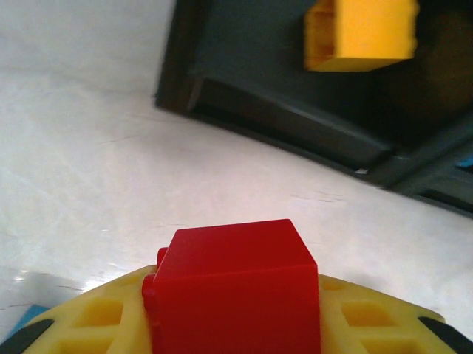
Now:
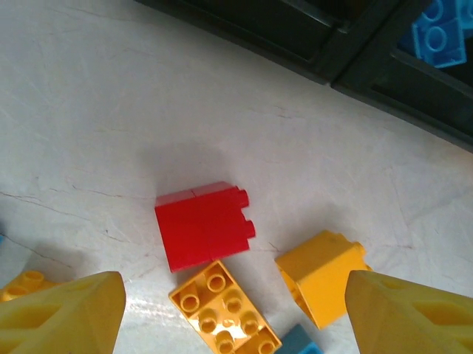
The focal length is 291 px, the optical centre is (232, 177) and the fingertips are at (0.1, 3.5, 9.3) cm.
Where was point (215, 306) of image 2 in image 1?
out of view
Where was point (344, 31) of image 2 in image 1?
[401, 158]
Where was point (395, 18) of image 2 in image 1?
[455, 154]
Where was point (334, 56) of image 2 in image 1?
[389, 173]
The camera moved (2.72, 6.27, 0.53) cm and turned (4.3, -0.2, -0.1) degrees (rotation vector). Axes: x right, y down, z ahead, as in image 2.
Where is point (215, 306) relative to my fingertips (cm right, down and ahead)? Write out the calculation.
Same point in image 1: out of view, so can't triangulate
Depth by eye ≈ 14.9 cm
Right of the camera = (x - centre x) × depth / focal length = (215 - 232) × 14.9 / 291 = -0.9 cm
Down from the camera = (y - centre y) × depth / focal length = (306 - 177) × 14.9 / 291 = 6.6 cm
Offset = (right, down, depth) - fingertips = (-0.9, 6.6, 14.9) - (0.1, 3.5, 9.3) = (-1.0, 3.1, 5.6) cm
Between the fingers? no
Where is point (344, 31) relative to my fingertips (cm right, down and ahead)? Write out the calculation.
Same point in image 1: (401, 158)
Lens distortion: small
Without the rotation = (401, 158) rotated by (-4.3, 0.2, 0.1) degrees = (402, 180)
Disparity in y = 180 - 31 = 149 px
Pixels from centre = 180 - 177 = 3 px
Depth = (focal length × move down - pixels from centre × move ahead) / disparity = (291 × 6.27 - 3 × 0.53) / 149 = (1824.57 - 1.59) / 149 = 1822.98 / 149 = 12.2 cm
Right of the camera = (x - centre x) × depth / focal length = (344 - 232) × 12.2 / 291 = 4.7 cm
Down from the camera = (y - centre y) × depth / focal length = (31 - 177) × 12.2 / 291 = -6.1 cm
Offset = (right, down, depth) - fingertips = (4.7, -6.1, 12.2) - (0.1, 3.5, 9.3) = (4.6, -9.6, 2.9) cm
Between the fingers? no
